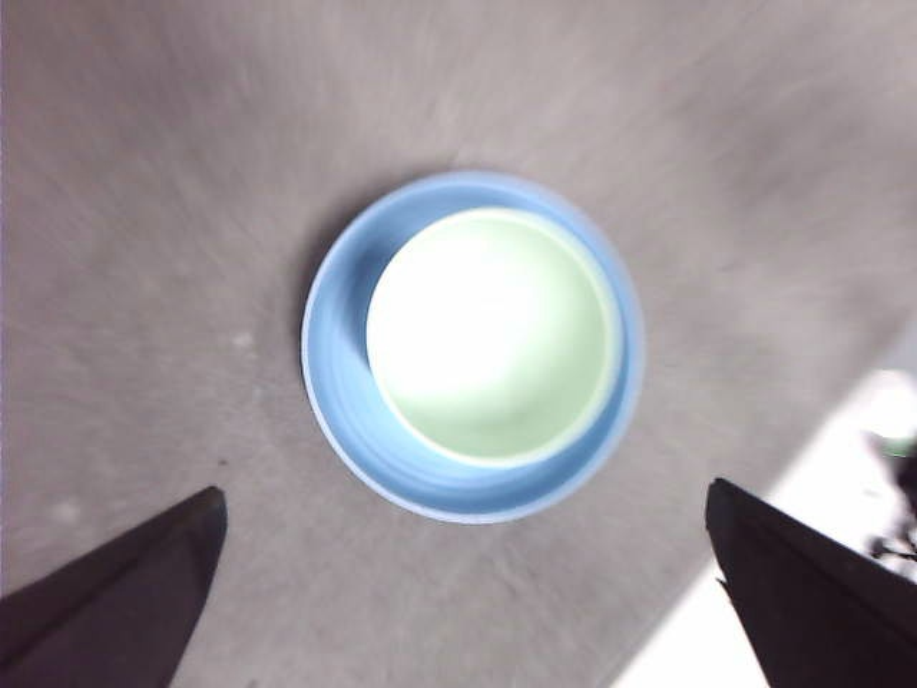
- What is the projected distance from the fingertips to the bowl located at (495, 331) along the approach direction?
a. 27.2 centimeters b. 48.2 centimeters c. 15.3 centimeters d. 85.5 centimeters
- a. 27.2 centimeters
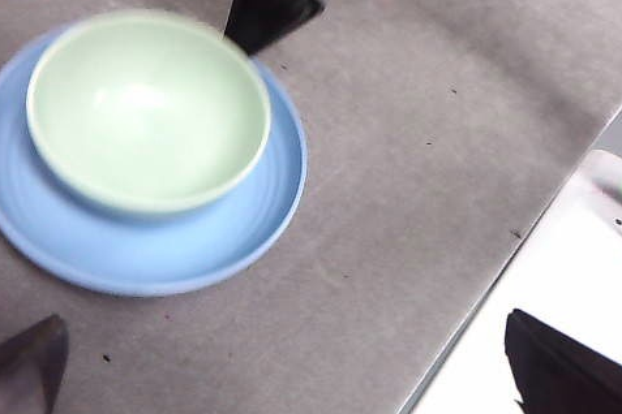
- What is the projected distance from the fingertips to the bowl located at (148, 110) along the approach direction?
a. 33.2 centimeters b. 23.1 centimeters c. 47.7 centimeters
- a. 33.2 centimeters
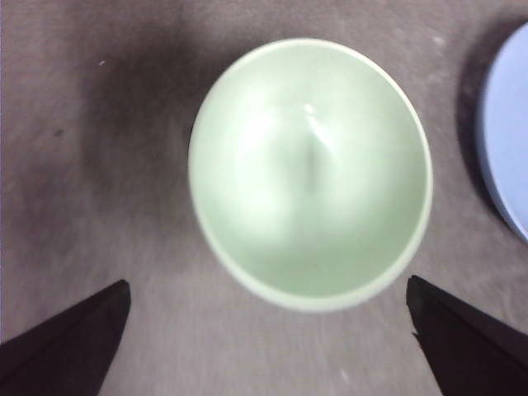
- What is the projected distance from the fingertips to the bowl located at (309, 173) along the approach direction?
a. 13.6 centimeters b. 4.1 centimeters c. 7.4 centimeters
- a. 13.6 centimeters
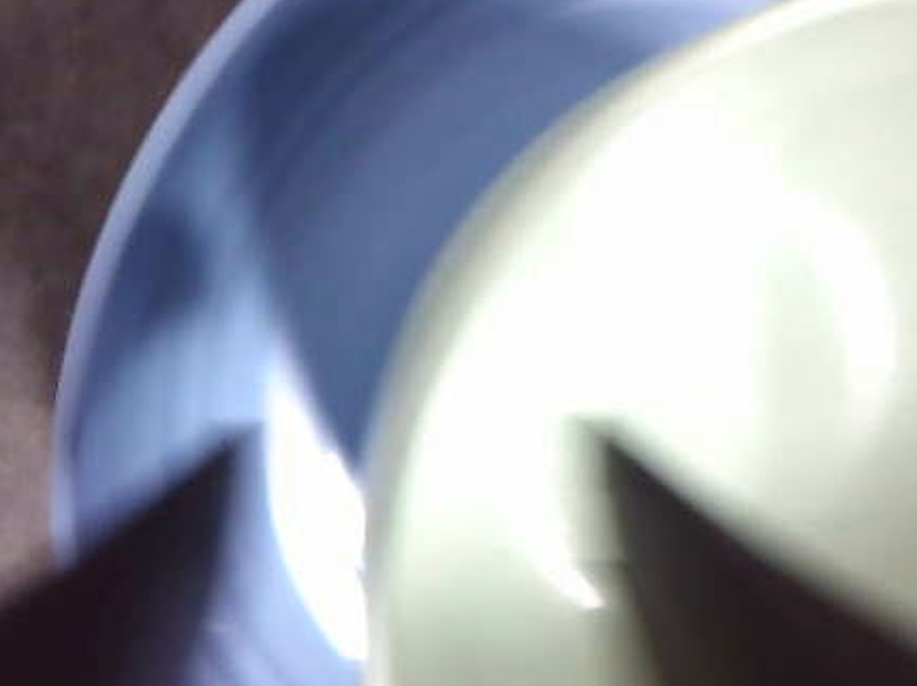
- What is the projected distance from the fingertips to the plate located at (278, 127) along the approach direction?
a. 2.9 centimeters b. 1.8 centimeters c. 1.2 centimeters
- a. 2.9 centimeters
